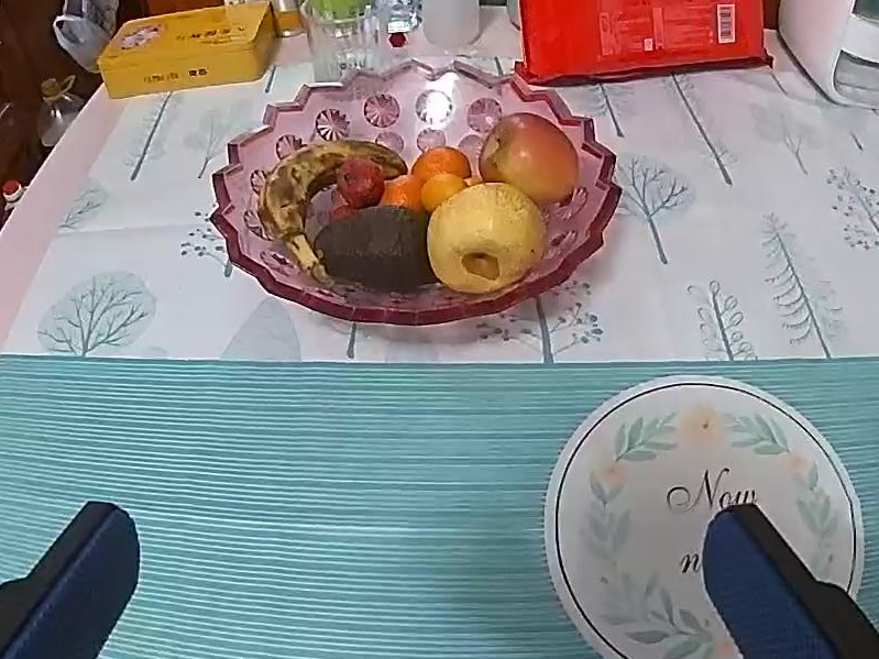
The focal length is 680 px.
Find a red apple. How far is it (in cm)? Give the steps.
Pixel: (529, 154)
Edges: (487, 135), (581, 179)
Apparent size = √((581 - 487)² + (179 - 135)²) = 104 px
Actual size ≈ 7.2 cm
Depth = focal length × actual size / apparent size = 680 × 7.2 / 104 = 47.1 cm
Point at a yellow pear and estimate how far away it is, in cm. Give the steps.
Pixel: (485, 238)
Edges: (430, 265), (539, 211)
Apparent size = √((539 - 430)² + (265 - 211)²) = 122 px
Actual size ≈ 7.2 cm
Depth = focal length × actual size / apparent size = 680 × 7.2 / 122 = 40.1 cm
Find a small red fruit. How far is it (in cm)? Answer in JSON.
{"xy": [360, 184], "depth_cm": 46.3}
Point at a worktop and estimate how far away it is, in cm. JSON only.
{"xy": [747, 255], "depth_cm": 48.1}
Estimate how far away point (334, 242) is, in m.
0.44
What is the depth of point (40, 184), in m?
0.59
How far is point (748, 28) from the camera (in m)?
0.61
